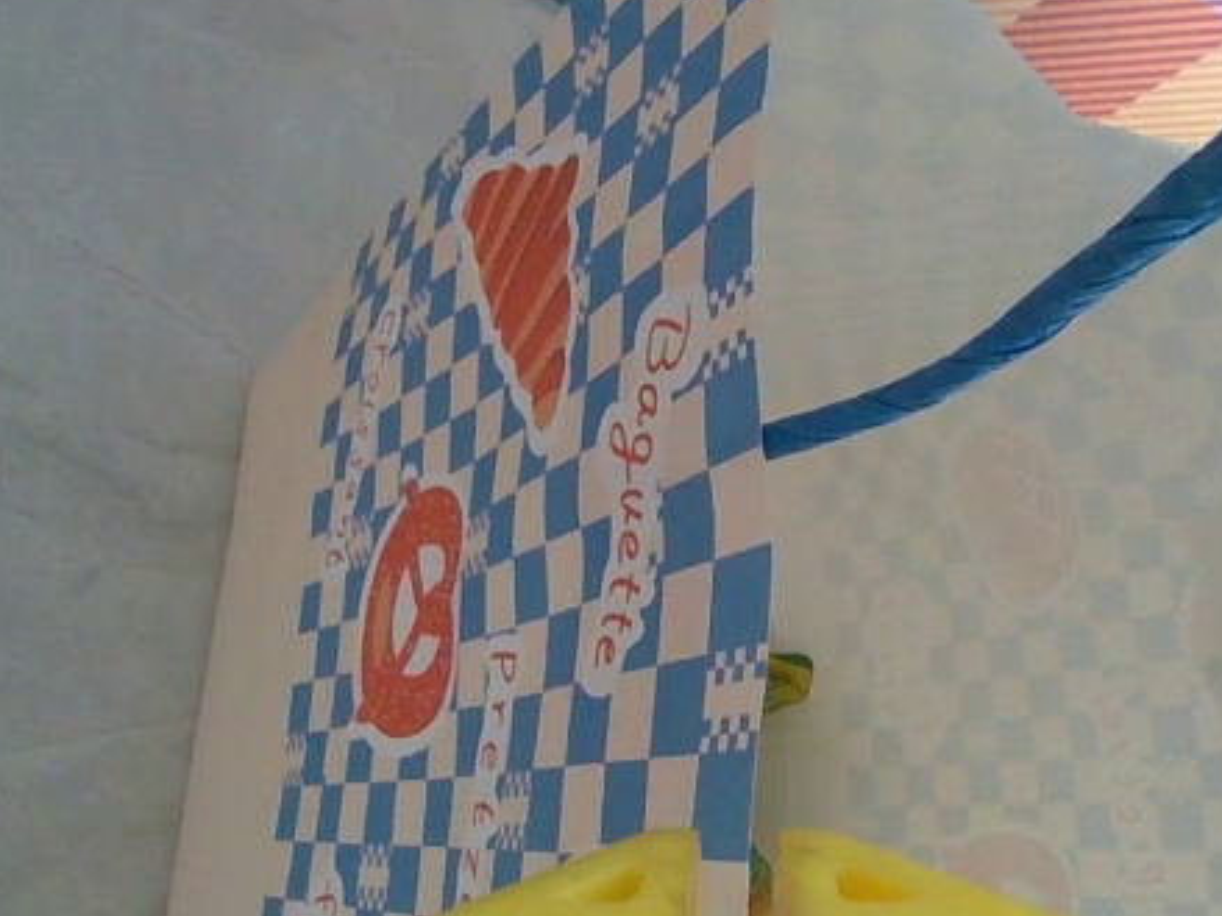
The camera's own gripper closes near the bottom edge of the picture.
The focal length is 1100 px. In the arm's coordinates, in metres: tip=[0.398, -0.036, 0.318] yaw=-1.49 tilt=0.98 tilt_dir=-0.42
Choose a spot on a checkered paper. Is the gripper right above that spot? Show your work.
Checkered paper: at (538, 769)
Going straight down, the gripper lands at: (150, 889)
Offset right in the picture: about 0.011 m
Offset up in the picture: about 0.016 m
Picture right, in the arm's axes = (cos(yaw), sin(yaw)) = (cos(-1.49), sin(-1.49)) = (0.081, -0.997)
Picture up, in the arm's axes = (-sin(yaw), cos(yaw)) = (0.997, 0.081)
Move = offset right * picture right + offset up * picture up = 0.011 * (0.081, -0.997) + 0.016 * (0.997, 0.081) = (0.017, -0.010) m
New position = tip + move = (0.398, -0.036) + (0.017, -0.010) = (0.415, -0.046) m
Distance to move = sqrt(0.017^2 + (-0.010)^2) = 0.01972 m
Lined up (within 0.02 m)? 0.01972 < 0.02, so yes
